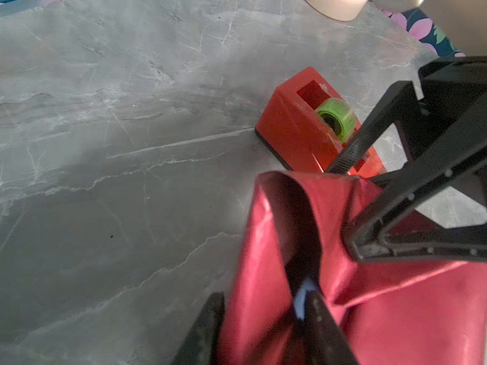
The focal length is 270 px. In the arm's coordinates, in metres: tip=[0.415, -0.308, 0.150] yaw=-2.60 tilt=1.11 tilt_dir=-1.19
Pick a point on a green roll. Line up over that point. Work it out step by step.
Green roll: pixel (334, 118)
Spot straight below the gripper: (264, 309)
Offset right in the image ≈ 0.083 m
Offset up in the image ≈ 0.150 m
Image right, in the arm's axes = (cos(yaw), sin(yaw)) = (cos(-2.60), sin(-2.60)) = (-0.857, -0.516)
Image up, in the arm's axes = (-sin(yaw), cos(yaw)) = (0.516, -0.857)
Move = offset right × image right + offset up × image up = 0.083 × (-0.857, -0.516) + 0.150 × (0.516, -0.857) = (0.006, -0.171) m
New position = tip + move = (0.415, -0.308) + (0.006, -0.171) = (0.421, -0.479) m
Length of the move = √(0.006² + (-0.171)²) = 0.171 m
Lined up before moving (within 0.02 m)? 0.171 ≥ 0.02, so no
